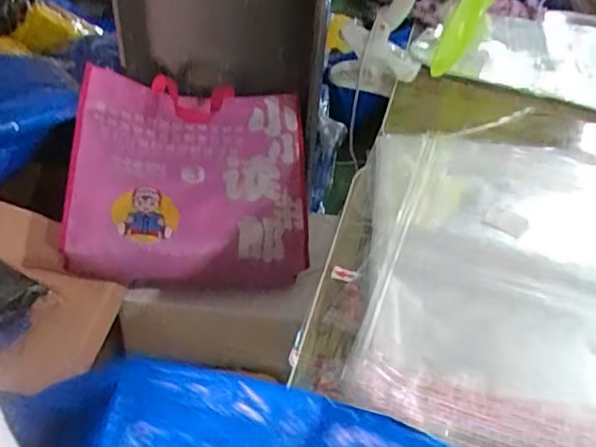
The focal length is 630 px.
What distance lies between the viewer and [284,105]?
36.60 inches

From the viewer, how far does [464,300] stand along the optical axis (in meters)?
0.578

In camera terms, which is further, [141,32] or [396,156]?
[141,32]

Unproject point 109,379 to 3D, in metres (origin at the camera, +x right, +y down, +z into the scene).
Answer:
(-0.119, 0.098, 0.395)

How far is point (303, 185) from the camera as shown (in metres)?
0.917

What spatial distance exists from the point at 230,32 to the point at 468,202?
1.695 feet

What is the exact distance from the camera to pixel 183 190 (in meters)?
0.859

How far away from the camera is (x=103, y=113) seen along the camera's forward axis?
0.862 metres

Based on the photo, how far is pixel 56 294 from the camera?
791 millimetres

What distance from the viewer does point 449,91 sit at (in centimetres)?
88.8

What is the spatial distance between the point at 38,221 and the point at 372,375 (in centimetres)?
57.7

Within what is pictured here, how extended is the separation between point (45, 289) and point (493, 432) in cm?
55.3

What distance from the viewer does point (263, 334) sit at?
0.859 meters

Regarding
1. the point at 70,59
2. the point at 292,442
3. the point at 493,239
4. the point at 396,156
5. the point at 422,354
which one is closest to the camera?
the point at 292,442

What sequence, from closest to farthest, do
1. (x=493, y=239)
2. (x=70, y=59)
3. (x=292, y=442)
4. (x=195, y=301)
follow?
(x=292, y=442)
(x=493, y=239)
(x=195, y=301)
(x=70, y=59)

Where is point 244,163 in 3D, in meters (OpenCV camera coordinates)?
(-0.077, -0.086, 0.901)

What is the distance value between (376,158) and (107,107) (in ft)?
1.283

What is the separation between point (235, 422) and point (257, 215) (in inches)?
19.00

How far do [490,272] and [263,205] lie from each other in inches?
14.22

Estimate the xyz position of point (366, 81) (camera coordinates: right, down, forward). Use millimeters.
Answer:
(98, -202, 891)

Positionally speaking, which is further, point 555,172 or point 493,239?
point 555,172

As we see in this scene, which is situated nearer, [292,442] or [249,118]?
[292,442]

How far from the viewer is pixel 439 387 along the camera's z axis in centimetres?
49.3
